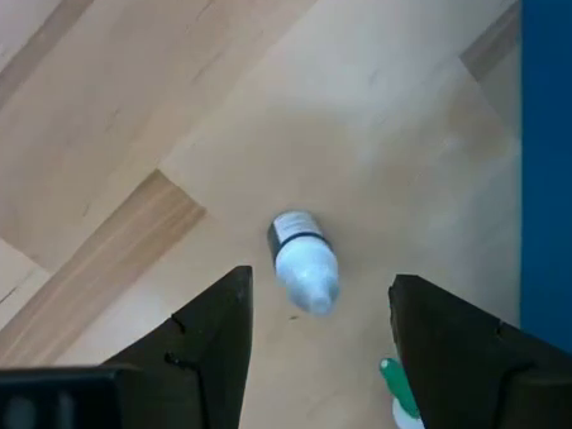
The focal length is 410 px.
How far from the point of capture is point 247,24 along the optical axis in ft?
0.463

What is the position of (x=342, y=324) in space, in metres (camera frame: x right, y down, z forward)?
(0.025, 0.049, 0.180)

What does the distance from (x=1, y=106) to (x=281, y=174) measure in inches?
3.96

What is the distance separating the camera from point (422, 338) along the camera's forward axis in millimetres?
86

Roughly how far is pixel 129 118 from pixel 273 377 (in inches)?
4.96

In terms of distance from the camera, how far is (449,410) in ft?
0.249

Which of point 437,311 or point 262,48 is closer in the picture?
point 437,311

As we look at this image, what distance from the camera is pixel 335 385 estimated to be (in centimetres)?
19.0

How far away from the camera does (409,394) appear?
0.529 feet

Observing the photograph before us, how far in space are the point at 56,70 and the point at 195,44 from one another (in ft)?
0.158

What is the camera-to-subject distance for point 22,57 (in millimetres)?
138

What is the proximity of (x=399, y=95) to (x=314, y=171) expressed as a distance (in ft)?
0.139

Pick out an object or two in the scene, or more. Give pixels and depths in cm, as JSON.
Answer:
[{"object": "small white bottle", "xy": [303, 258], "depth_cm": 12.5}]

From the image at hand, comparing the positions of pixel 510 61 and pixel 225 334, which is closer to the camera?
pixel 225 334

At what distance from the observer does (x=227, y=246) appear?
0.539ft

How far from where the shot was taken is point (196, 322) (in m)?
0.072

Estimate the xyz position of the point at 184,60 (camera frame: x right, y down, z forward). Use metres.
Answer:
(-0.036, -0.054, 0.143)

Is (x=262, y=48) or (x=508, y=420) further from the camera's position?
(x=262, y=48)
